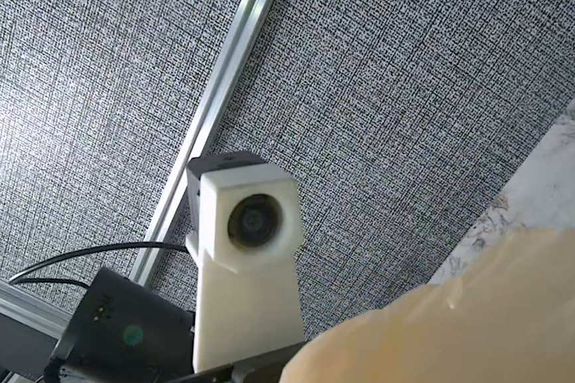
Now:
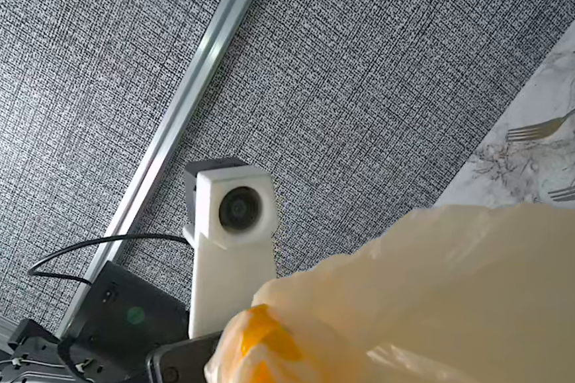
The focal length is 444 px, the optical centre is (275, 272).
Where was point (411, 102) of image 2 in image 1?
[484, 56]
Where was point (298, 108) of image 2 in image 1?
[349, 75]
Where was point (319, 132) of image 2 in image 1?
[374, 100]
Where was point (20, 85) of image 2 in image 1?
[57, 75]
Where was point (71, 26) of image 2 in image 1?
[102, 6]
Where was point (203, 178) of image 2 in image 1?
moved
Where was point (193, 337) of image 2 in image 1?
moved
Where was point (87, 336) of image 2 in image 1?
moved
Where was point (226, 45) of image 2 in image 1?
[266, 9]
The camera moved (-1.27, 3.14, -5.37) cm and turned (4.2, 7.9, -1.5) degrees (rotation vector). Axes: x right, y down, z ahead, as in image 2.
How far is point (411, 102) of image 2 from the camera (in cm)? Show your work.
Match in image 1: (484, 56)
Lens distortion: small, but non-square pixels can throw off triangulation
Estimated depth ≈ 68.1 cm
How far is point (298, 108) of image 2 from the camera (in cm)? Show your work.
Match in image 1: (349, 75)
Lens distortion: small, but non-square pixels can throw off triangulation
Estimated depth ≈ 68.0 cm
